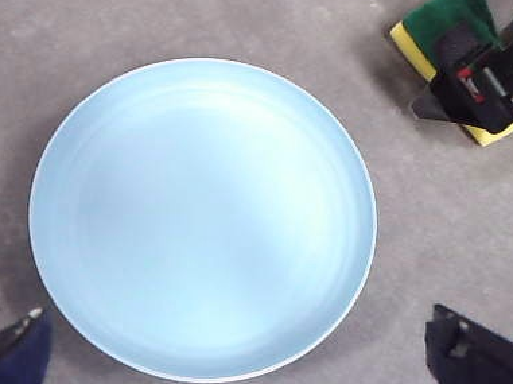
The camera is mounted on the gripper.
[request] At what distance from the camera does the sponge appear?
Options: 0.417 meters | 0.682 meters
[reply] 0.417 meters
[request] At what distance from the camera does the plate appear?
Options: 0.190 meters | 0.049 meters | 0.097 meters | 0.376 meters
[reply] 0.376 meters
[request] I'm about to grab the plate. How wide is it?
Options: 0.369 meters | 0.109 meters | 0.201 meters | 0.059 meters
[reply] 0.201 meters
